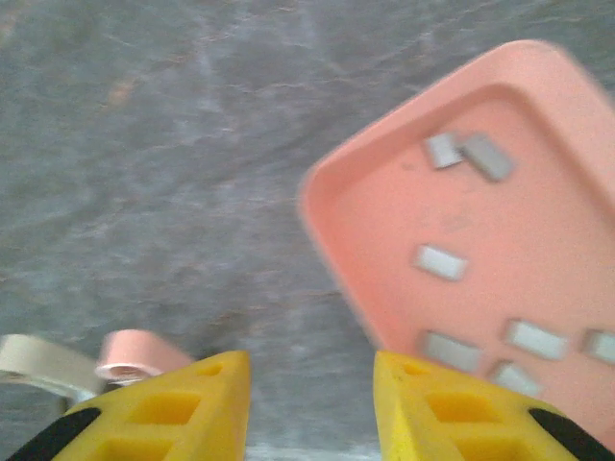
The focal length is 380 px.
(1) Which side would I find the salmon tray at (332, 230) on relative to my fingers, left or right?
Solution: right
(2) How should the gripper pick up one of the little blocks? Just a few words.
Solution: Gently, by its opposite sides
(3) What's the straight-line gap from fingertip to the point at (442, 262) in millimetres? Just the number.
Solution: 120
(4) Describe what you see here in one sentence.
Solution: Yellow gripper fingers reach over a mottled grey surface, with a pink tray holding several small pale blocks on the right and two rounded objects, one pale and one pink, at the lower left.
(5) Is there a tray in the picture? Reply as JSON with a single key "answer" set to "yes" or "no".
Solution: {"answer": "yes"}
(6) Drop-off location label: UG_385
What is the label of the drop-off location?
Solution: The drop-off location is labelled UG_385.
